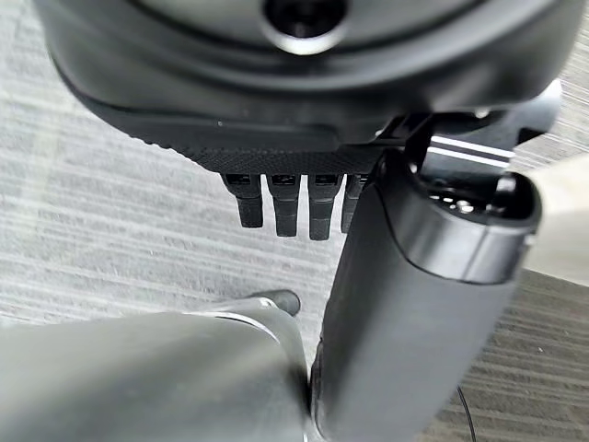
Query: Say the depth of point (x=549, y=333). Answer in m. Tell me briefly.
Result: Looking through the camera, point (x=549, y=333) is about 0.64 m away.
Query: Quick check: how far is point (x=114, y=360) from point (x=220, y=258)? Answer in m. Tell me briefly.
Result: Going straight from point (x=114, y=360) to point (x=220, y=258) covers 0.51 m.
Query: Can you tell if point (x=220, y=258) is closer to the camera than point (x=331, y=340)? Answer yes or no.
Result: No
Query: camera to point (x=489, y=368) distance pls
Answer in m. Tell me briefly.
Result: The distance from the camera to point (x=489, y=368) is 0.62 m.
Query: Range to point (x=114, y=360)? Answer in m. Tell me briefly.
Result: The camera depth at point (x=114, y=360) is 0.08 m.
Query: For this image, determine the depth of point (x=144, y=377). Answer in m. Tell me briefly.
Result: The picture puts point (x=144, y=377) at a depth of 0.06 m.
